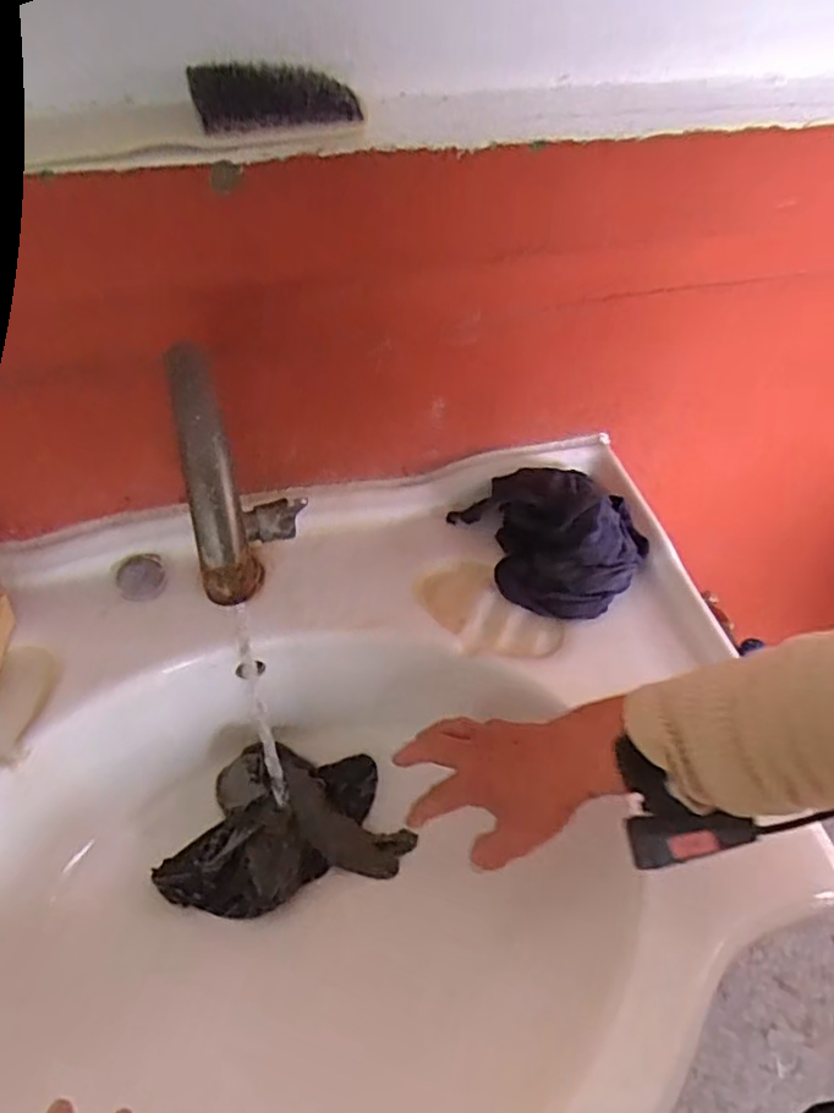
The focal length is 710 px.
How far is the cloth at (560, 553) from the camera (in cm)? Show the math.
Edges: (499, 476), (602, 615)
True size across the view ~ 14.1 cm
Apparent size = sqrt((602 - 499)**2 + (615 - 476)**2) = 173 px
Depth = focal length * true size / apparent size = 710 * 14.1 / 173 = 57.9 cm
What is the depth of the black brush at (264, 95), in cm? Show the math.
Edges: (192, 102), (354, 91)
True size across the view ~ 8.0 cm
Apparent size = sqrt((354 - 192)**2 + (102 - 91)**2) = 162 px
Depth = focal length * true size / apparent size = 710 * 8.0 / 162 = 35.1 cm
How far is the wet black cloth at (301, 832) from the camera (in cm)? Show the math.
Edges: (169, 903), (411, 832)
True size across the view ~ 19.7 cm
Apparent size = sqrt((411 - 169)**2 + (903 - 832)**2) = 252 px
Depth = focal length * true size / apparent size = 710 * 19.7 / 252 = 55.5 cm
